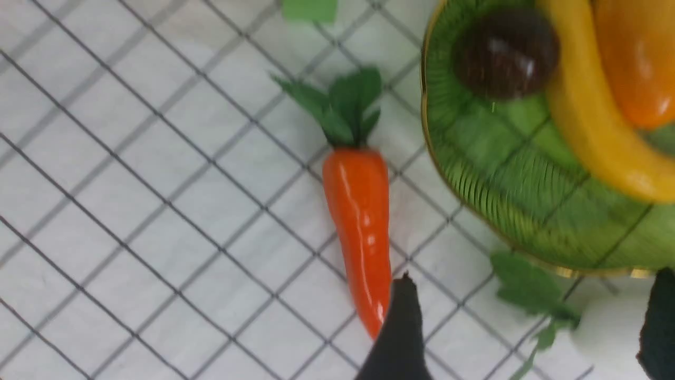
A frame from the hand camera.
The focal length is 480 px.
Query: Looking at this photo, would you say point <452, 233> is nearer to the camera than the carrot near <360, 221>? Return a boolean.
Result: false
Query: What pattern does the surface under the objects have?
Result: Dark crossing grid lines on white
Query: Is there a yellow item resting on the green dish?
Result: Yes, there is
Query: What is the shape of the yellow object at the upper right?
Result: It is long and curved.
